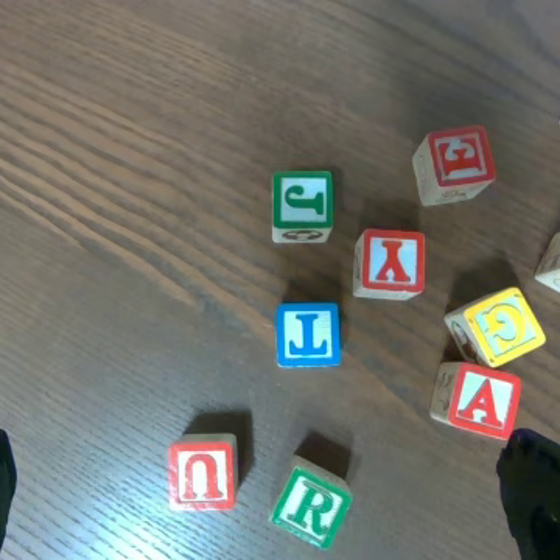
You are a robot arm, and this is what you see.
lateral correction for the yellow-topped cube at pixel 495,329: right
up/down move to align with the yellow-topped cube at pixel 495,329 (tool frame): down: 2.1 inches
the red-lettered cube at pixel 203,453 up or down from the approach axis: down
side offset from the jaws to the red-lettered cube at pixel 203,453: left: 0.9 inches
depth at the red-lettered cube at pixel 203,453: 9.3 inches
